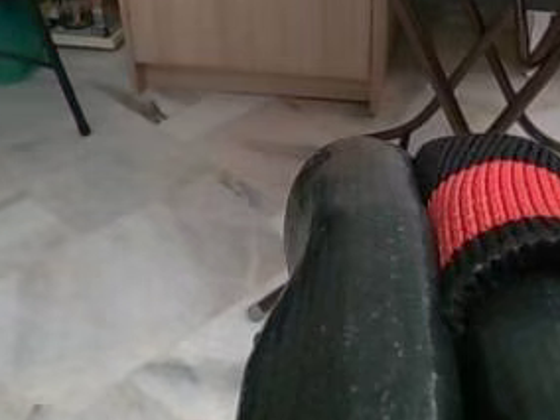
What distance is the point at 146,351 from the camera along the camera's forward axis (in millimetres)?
1183

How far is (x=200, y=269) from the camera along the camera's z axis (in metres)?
1.319

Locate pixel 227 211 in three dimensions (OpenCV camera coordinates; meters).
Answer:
(-0.089, 0.001, 1.439)

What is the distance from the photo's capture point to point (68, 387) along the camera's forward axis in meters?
1.137

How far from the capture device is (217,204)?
145.6cm

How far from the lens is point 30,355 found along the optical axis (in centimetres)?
118.6

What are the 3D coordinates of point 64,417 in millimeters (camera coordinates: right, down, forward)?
(-272, 261, 1099)

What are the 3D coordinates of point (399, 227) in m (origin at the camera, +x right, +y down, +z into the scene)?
(0.010, 0.001, 0.069)

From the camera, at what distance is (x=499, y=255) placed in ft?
0.212

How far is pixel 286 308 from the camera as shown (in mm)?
66

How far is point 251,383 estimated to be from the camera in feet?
0.210

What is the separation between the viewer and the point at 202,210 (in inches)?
56.94
